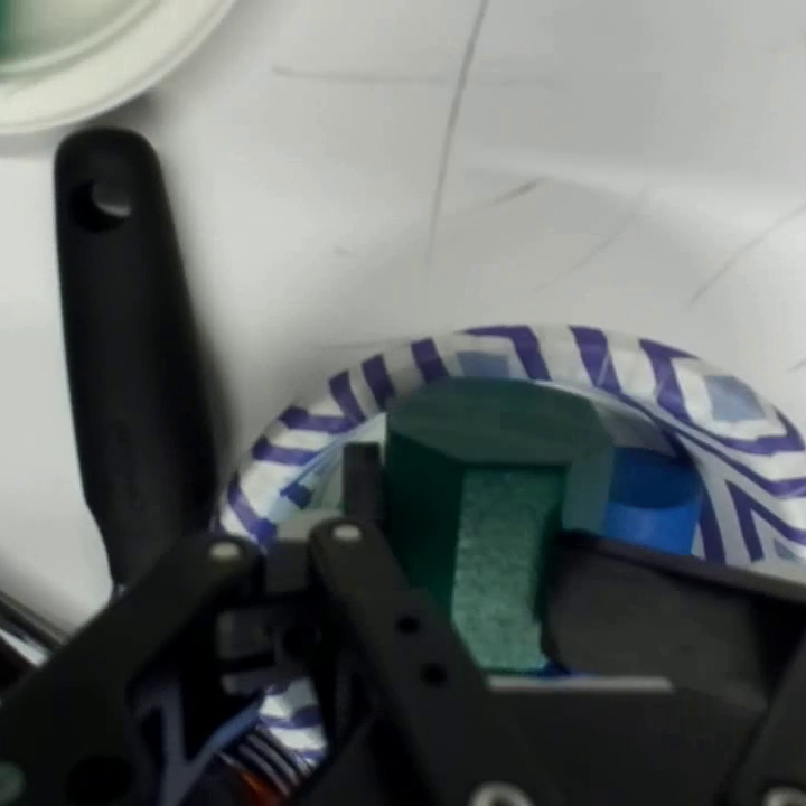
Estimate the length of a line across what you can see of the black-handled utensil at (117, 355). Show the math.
Real size ~ 3.2 cm
Edge pixels: (66, 362), (197, 345)
Apparent size = sqrt((197 - 66)**2 + (362 - 345)**2) = 132 px
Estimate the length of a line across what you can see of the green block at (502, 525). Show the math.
Real size ~ 3.6 cm
Edge pixels: (388, 519), (600, 531)
Apparent size = sqrt((600 - 388)**2 + (531 - 519)**2) = 212 px
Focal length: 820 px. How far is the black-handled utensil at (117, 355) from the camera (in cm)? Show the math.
Depth = focal length * real size / apparent size = 820 * 3.2 / 132 = 19.9 cm
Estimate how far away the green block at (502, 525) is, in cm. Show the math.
Depth = focal length * real size / apparent size = 820 * 3.6 / 212 = 13.9 cm
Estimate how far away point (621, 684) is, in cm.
9.7
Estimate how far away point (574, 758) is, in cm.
8.5
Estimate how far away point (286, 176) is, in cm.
20.0
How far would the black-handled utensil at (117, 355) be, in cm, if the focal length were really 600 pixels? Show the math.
Depth = focal length * real size / apparent size = 600 * 3.2 / 132 = 14.5 cm
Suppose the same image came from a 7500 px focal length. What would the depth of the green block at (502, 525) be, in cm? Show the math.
Depth = focal length * real size / apparent size = 7500 * 3.6 / 212 = 127.4 cm
